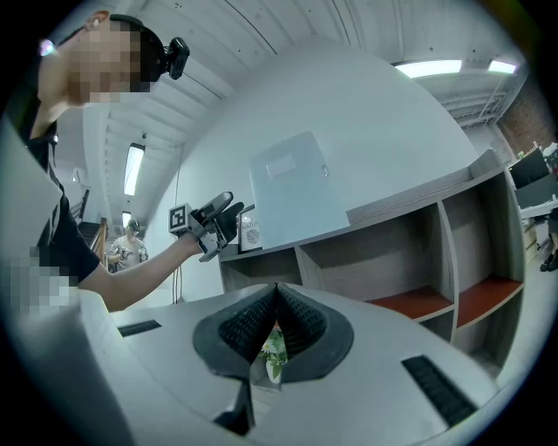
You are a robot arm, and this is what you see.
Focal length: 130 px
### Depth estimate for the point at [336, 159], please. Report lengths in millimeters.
The camera is 393 millimeters from the point at [336, 159].

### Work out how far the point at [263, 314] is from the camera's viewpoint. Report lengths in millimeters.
I'd say 85 millimeters.

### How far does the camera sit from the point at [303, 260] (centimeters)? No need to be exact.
The depth is 30 centimeters.

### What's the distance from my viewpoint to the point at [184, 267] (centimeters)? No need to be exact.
Roughly 95 centimeters.

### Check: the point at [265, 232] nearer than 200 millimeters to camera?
No

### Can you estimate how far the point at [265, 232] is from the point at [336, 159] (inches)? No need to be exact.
It's about 13 inches.

